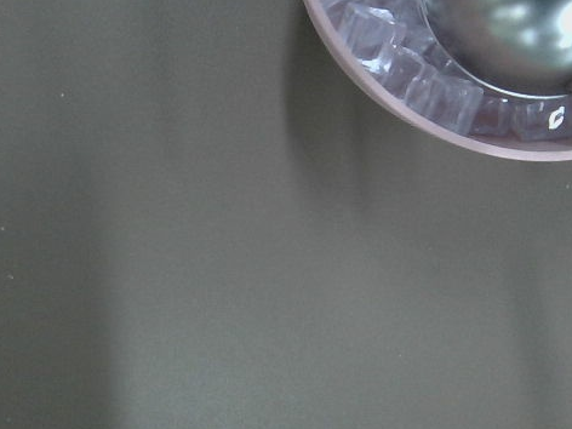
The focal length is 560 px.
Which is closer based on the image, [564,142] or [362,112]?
[564,142]

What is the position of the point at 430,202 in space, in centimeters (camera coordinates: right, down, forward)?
(7.9, -0.6, 31.0)

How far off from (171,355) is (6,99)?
157 mm

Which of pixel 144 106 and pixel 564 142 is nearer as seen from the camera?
pixel 564 142

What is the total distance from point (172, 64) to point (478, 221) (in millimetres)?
186

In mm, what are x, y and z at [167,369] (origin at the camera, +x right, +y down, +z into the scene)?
(-63, 82, 299)

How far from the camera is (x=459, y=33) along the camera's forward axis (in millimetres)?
225

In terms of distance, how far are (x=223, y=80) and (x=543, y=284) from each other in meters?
0.21

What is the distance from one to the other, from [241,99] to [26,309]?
0.512 feet

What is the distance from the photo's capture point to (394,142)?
305 mm

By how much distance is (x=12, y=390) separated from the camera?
0.950 feet

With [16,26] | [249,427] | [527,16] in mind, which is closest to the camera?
[527,16]

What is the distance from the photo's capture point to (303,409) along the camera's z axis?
309mm

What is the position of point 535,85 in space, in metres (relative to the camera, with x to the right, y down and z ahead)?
(0.097, -0.051, 0.220)

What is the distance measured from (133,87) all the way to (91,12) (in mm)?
44

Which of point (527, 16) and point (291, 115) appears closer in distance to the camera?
point (527, 16)

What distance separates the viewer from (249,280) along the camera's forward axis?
301 millimetres

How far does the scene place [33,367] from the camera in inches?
11.42

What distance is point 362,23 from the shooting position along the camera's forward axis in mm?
234

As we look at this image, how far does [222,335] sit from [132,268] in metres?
0.06

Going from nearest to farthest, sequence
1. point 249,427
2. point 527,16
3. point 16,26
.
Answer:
point 527,16 < point 16,26 < point 249,427

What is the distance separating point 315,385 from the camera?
1.013ft

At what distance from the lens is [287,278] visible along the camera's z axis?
0.994 feet
